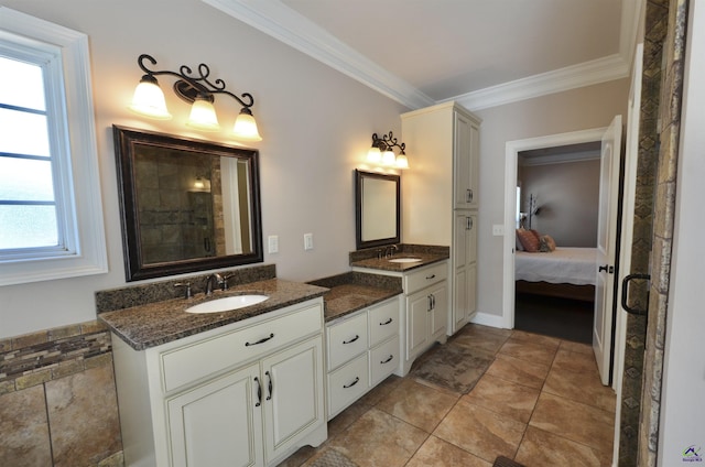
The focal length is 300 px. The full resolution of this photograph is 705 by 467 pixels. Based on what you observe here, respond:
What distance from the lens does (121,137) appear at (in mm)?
1405

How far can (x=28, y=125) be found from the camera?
1.23m

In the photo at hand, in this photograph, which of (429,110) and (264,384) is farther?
(429,110)

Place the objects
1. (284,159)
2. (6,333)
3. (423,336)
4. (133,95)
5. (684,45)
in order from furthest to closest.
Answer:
(423,336)
(284,159)
(133,95)
(6,333)
(684,45)

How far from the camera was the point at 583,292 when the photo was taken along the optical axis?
12.9ft

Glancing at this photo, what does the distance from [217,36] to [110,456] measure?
2.25 m

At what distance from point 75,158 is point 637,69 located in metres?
2.41

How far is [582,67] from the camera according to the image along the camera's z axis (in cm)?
276

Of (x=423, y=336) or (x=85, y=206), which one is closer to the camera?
(x=85, y=206)

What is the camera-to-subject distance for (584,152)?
6.15 meters

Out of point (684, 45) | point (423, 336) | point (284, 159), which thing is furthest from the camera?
point (423, 336)

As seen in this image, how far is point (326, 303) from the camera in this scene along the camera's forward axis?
80.4 inches

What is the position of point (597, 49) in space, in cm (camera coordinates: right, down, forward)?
(201, -151, 247)

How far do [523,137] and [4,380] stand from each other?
4078 mm

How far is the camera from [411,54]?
2529mm

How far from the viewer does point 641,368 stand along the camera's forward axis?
1.25 m

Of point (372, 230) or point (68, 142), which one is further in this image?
point (372, 230)

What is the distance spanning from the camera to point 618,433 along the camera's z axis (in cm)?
138

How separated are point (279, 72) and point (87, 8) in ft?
3.27

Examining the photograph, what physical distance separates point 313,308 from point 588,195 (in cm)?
700

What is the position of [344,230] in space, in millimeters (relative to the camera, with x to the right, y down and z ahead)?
(-71, -24, 2607)

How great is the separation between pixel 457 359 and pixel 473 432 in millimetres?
906

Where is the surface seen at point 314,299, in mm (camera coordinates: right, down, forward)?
(-208, 358, 1648)
